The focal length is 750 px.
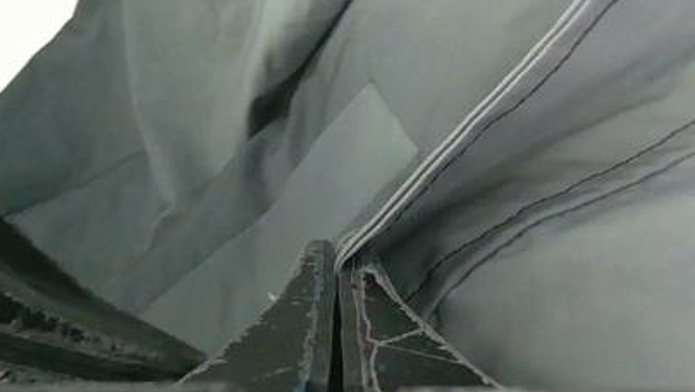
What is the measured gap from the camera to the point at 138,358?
14.0 centimetres

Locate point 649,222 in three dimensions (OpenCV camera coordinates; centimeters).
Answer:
(7.5, 0.6, 18.4)

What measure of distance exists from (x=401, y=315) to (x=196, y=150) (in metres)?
0.213

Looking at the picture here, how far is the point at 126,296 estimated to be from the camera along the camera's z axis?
0.294 m

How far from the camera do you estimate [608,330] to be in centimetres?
18.5

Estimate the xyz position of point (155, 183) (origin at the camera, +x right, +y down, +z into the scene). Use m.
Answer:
(-0.082, -0.006, 0.317)

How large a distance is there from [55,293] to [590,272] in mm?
127

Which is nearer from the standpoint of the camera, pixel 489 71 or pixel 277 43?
pixel 489 71

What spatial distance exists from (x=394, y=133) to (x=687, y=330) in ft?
0.326

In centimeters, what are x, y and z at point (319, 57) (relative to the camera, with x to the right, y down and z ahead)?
(-1.0, -5.1, 27.3)

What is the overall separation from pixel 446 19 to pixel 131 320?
0.425 ft

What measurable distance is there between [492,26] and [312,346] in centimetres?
13.7

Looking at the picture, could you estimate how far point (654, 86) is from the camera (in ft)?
0.584

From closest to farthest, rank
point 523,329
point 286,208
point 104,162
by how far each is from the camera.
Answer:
point 523,329 < point 286,208 < point 104,162

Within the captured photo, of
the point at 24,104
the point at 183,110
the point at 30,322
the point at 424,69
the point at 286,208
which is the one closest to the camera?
the point at 30,322

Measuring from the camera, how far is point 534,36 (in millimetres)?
192

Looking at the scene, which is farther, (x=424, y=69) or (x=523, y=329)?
(x=424, y=69)

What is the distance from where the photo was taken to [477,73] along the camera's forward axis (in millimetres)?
205

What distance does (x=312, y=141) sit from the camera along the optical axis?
0.865 ft

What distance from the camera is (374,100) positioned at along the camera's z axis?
0.781 ft

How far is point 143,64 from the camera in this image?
1.028 ft
